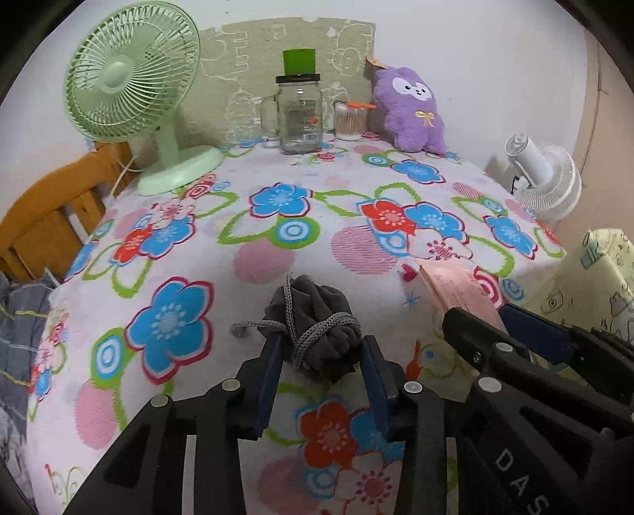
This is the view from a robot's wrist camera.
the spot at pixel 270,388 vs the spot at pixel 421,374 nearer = The spot at pixel 270,388
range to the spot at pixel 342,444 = 109 millimetres
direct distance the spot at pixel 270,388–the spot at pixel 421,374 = 98 millimetres
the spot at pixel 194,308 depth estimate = 170 millimetres
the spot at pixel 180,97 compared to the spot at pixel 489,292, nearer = The spot at pixel 489,292
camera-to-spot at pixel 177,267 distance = 200 millimetres
